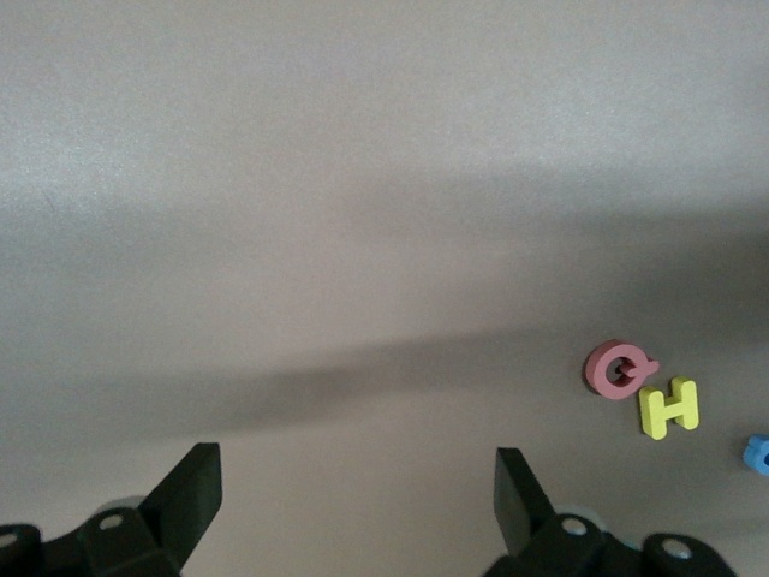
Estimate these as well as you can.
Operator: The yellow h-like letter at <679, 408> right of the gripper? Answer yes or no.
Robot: Yes
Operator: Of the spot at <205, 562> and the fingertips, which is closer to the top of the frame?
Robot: The fingertips
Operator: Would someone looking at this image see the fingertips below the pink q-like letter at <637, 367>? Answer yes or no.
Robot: Yes
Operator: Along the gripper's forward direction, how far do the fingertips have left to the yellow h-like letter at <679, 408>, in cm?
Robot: 10.1 centimeters
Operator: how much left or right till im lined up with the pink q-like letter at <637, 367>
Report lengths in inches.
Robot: Right by 5.8 inches
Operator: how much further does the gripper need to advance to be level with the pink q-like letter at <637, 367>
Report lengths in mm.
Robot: 94 millimeters
